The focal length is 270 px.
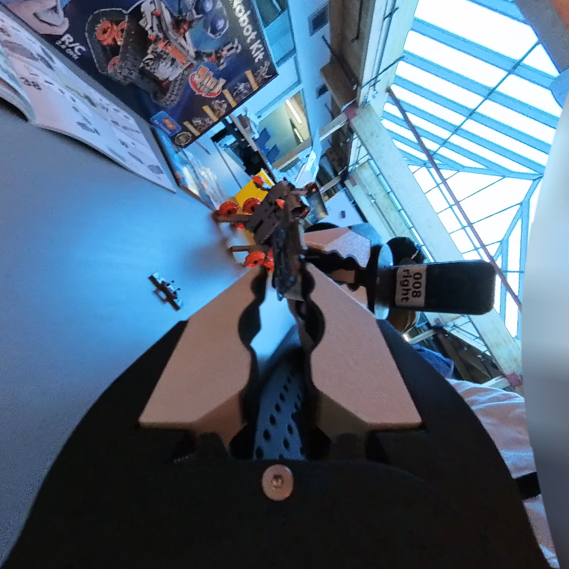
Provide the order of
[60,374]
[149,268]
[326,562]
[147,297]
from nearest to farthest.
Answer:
1. [326,562]
2. [60,374]
3. [147,297]
4. [149,268]

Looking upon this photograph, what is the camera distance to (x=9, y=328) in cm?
12.4

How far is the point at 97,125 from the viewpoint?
286 millimetres

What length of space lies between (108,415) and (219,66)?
0.508m

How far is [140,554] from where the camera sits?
0.135 feet

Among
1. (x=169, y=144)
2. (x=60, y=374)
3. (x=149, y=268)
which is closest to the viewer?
(x=60, y=374)

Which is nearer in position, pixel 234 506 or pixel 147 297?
pixel 234 506

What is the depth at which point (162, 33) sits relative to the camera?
34.8 cm

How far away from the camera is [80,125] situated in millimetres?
254

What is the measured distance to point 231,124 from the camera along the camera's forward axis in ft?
9.564

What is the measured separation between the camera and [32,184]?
18.0 cm

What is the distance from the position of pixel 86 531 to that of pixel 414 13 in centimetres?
674.3

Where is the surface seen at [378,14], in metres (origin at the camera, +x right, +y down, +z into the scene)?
(1.392, -3.944, 4.122)

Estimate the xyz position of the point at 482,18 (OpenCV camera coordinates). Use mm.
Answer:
(2938, -3912, 4130)

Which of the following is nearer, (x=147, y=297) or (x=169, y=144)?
(x=147, y=297)

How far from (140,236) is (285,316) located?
338 millimetres

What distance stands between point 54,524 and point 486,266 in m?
0.264

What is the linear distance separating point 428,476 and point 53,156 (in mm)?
290

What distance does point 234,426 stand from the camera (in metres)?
0.072

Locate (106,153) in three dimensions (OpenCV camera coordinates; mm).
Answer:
(-172, -126, 271)

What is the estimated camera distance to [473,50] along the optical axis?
455.8 cm

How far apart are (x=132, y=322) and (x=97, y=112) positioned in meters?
0.265

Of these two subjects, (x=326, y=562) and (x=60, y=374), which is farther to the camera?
(x=60, y=374)
